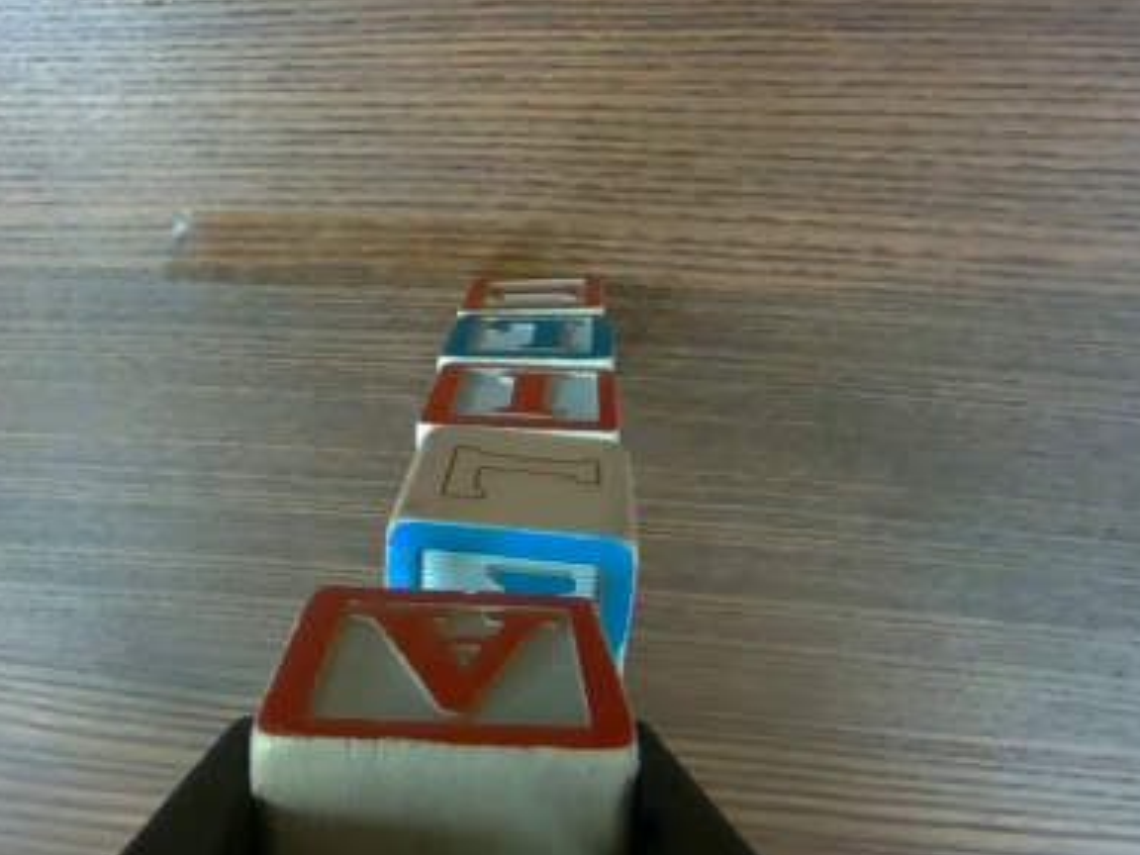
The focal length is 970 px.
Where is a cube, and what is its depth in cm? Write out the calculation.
Location: (440, 725)
Edges: (250, 768), (636, 768)
Size in the image = 636 - 250 = 386 px
Actual size ~ 3.0 cm
Depth = focal length * actual size / size in the image = 970 * 3.0 / 386 = 7.5 cm
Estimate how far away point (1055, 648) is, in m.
0.24
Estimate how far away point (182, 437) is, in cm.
24.9
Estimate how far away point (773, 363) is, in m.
0.22
